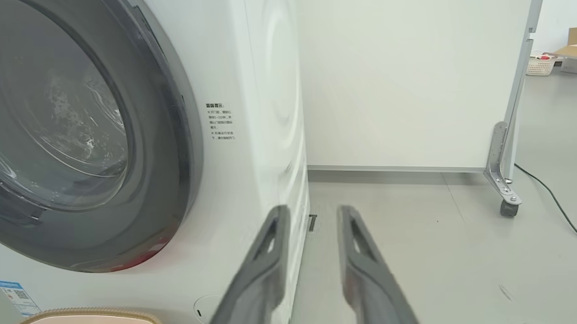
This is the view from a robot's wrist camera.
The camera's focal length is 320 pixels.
Prompt: Estimate how far from the lens the spot at pixel <173, 76> is.
Response: 372mm

Prompt: How far into the scene is the spot at pixel <346, 113>, counting from the camera?
Response: 1046mm

Prompt: depth of the spot at pixel <499, 220> relative to the spot at pixel <61, 134>, how much more
Response: 434mm

Prompt: Depth to the spot at pixel <436, 277>, please.
Response: 720mm

Prompt: Estimate the distance between the camera and the spot at pixel <32, 178>.
Response: 477mm

Prompt: Can you tell if the spot at pixel <57, 40> is more than 300mm away from the camera? Reply YES or NO.
Response: YES

Prompt: Give an estimate of the distance between the spot at pixel <61, 134> and the spot at pixel <346, 113>.
Response: 783mm

Prompt: Can you estimate how far the spot at pixel <173, 76> is from the spot at pixel <57, 40>?
Response: 140mm

